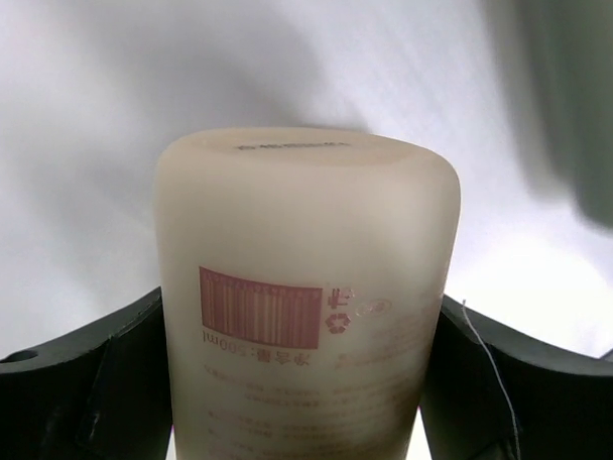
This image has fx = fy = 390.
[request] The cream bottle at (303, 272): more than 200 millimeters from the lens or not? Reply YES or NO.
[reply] NO.
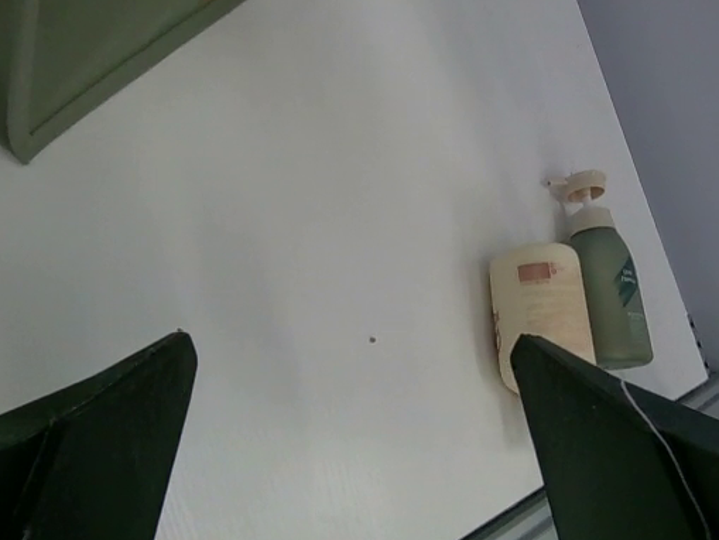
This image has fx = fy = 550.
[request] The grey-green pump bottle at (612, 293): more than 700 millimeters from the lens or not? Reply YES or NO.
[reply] NO.
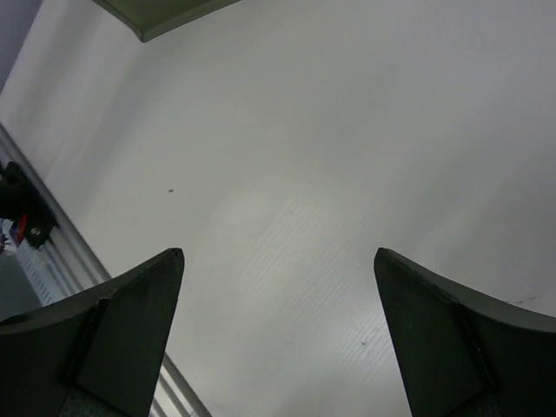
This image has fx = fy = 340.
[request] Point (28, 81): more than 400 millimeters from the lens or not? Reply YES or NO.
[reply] YES.
